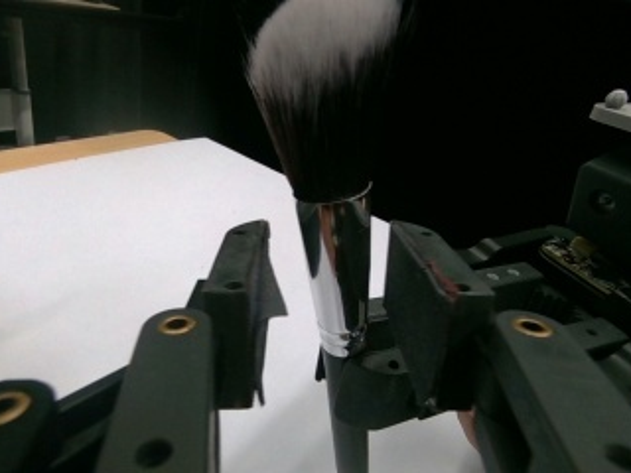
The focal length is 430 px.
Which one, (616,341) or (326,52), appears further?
(616,341)

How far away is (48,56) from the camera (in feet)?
5.249

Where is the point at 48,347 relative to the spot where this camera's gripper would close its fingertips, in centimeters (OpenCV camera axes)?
(-15.5, 5.6, 12.0)

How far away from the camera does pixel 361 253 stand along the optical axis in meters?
0.091

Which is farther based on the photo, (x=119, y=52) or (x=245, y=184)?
(x=119, y=52)

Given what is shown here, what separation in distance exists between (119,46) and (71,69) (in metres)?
0.243

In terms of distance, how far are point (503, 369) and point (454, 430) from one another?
22.2 centimetres

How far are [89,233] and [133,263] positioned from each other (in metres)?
0.054

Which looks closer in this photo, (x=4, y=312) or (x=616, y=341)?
(x=616, y=341)

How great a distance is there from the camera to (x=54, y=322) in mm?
251

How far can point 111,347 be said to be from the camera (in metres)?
0.247

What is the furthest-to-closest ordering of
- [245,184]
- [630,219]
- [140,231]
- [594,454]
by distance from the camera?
[245,184] → [140,231] → [630,219] → [594,454]

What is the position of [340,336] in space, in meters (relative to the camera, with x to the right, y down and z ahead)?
(0.006, 0.024, 0.103)

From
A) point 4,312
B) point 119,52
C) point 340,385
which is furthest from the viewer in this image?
point 119,52

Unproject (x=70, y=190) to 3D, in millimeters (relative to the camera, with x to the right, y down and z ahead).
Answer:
(-231, -44, 387)

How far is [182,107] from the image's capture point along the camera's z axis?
4.677ft

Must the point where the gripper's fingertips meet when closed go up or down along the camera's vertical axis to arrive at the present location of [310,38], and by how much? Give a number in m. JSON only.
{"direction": "up", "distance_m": 0.040}

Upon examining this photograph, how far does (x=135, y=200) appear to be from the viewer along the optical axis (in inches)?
15.74

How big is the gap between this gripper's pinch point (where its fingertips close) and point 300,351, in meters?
0.183

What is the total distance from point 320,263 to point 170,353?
0.040 meters

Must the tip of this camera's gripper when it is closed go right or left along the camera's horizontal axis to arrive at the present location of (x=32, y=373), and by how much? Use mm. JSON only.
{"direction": "left", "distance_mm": 153}

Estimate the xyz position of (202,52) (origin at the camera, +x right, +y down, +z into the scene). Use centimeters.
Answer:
(-36.4, -58.9, 134.4)

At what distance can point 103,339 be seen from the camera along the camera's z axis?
9.84 inches

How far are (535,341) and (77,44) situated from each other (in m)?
2.255

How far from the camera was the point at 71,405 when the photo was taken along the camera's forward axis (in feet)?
0.193

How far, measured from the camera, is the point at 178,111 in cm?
142.8

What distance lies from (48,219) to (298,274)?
0.213 meters
